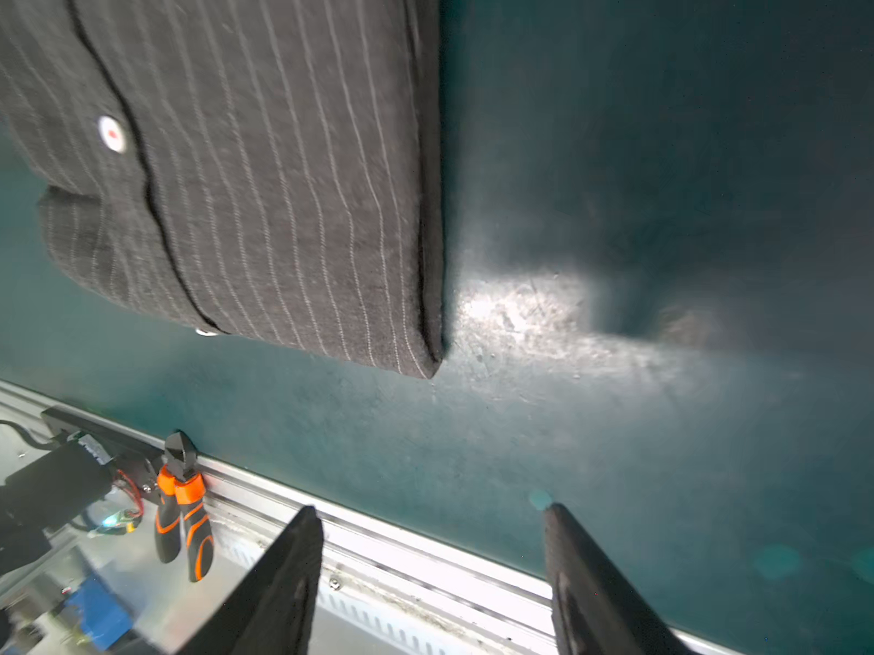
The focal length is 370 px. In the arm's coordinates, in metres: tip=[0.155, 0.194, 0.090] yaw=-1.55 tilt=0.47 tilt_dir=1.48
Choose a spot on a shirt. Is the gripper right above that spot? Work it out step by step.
Shirt: at (259, 170)
Going straight down, the gripper lands at: (495, 374)
Gap right in the picture ≈ -0.076 m
Gap up in the picture ≈ 0.077 m
Picture right, in the arm's axes = (cos(yaw), sin(yaw)) = (cos(-1.55), sin(-1.55)) = (0.021, -1.000)
Picture up, in the arm's axes = (-sin(yaw), cos(yaw)) = (1.000, 0.021)
Move = gap right · picture right + gap up · picture up = -0.076 · (0.021, -1.000) + 0.077 · (1.000, 0.021) = (0.075, 0.078) m
Target = tip + move = (0.155, 0.194) + (0.075, 0.078) = (0.230, 0.272) m
Length of the move = √(0.075² + 0.078²) = 0.108 m
Lined up (within 0.02 m)? 0.108 ≥ 0.02, so no
